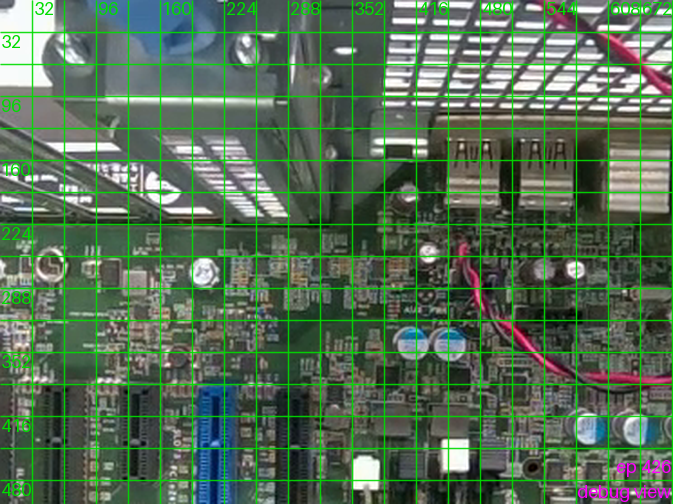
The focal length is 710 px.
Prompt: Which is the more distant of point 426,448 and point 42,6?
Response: The more distant is point 426,448.

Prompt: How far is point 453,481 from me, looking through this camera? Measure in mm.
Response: Depth: 175 mm.

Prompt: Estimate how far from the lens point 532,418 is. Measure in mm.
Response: Maybe 185 mm.

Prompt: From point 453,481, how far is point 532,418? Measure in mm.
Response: My estimate is 28 mm.

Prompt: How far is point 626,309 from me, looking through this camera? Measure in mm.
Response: Point 626,309 sits about 187 mm away.

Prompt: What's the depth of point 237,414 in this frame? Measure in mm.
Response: 186 mm from the camera.

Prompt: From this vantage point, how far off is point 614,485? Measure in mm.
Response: Point 614,485 sits about 182 mm away.

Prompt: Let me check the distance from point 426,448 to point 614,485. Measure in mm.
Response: I get 51 mm.

